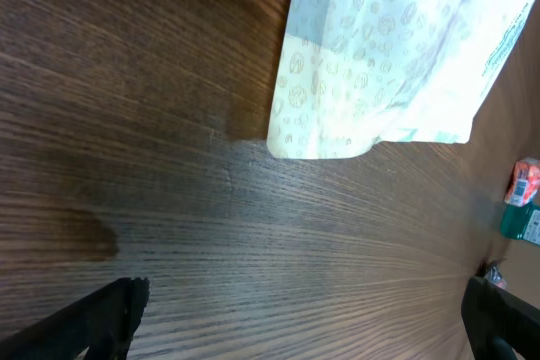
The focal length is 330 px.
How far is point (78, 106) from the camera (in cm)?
8.7
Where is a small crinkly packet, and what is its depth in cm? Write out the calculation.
Pixel: (528, 166)
Edges: (518, 206), (532, 159)
Size in pixels = √((532 - 518)² + (206 - 159)²) = 49 px
Actual size ≈ 7.7 cm
Distance from the camera = focal length × actual size / size in pixels = 330 × 7.7 / 49 = 51.9 cm
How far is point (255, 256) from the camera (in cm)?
15.5
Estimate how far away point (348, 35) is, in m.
0.142
